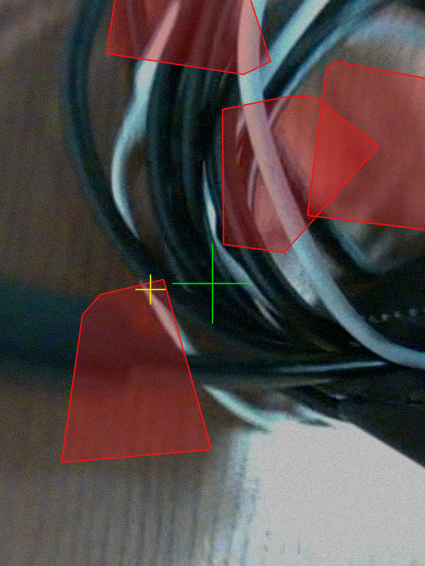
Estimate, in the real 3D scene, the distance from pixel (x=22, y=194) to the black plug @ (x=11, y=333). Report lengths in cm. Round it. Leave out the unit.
3

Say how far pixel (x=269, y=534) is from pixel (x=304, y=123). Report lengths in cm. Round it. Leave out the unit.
10

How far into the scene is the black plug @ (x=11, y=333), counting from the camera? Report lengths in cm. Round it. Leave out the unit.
9

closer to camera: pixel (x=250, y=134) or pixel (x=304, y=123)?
pixel (x=250, y=134)

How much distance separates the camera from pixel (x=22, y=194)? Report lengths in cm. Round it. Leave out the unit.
11

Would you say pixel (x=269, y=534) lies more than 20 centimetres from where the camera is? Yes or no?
no

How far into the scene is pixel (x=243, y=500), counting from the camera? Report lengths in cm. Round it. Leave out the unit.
11

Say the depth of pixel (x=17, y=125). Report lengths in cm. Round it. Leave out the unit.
11

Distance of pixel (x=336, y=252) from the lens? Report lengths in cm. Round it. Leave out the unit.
12

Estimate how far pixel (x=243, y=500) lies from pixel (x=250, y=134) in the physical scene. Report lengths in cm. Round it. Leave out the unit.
8

